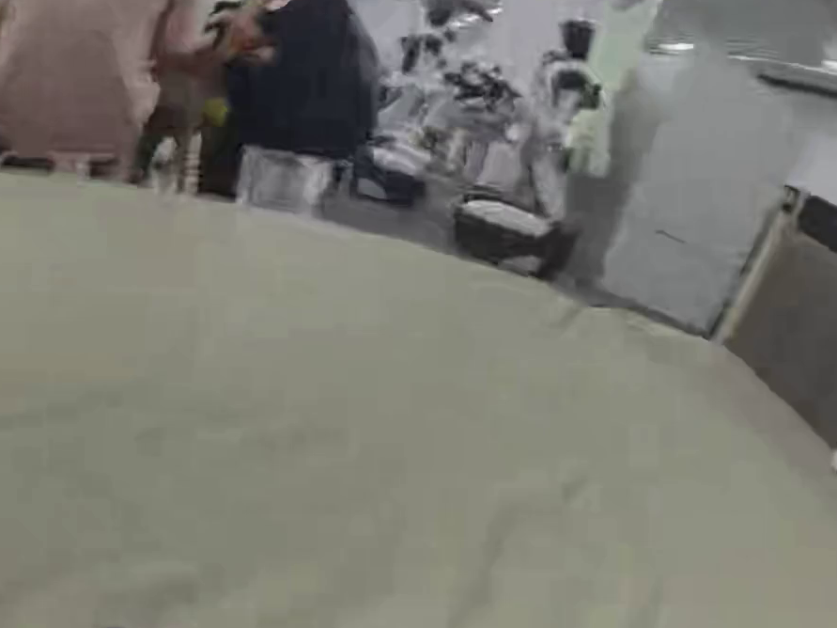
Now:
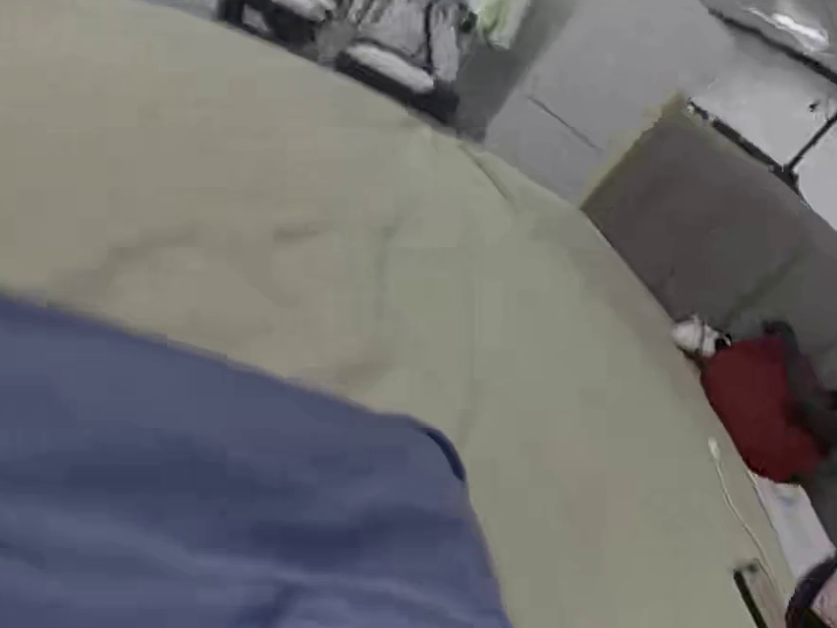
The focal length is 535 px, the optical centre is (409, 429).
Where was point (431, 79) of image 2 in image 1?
[547, 223]
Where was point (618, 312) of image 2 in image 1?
[789, 462]
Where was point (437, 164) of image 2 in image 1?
[620, 360]
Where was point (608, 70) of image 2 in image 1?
[704, 179]
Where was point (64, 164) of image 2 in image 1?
[406, 466]
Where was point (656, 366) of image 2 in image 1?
[828, 506]
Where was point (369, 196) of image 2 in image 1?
[600, 427]
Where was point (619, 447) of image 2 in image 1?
[819, 603]
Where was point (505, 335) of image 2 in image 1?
[727, 532]
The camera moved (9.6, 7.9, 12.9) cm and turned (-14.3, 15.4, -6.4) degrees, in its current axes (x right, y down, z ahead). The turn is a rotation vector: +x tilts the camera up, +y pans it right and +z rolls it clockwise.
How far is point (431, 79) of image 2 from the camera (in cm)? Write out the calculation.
Same point in image 1: (547, 223)
Lens distortion: too large to triangulate
Estimated depth ≈ 251.1 cm
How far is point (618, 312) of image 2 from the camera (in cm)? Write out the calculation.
Same point in image 1: (789, 462)
Lens distortion: too large to triangulate
Estimated depth ≈ 71.1 cm
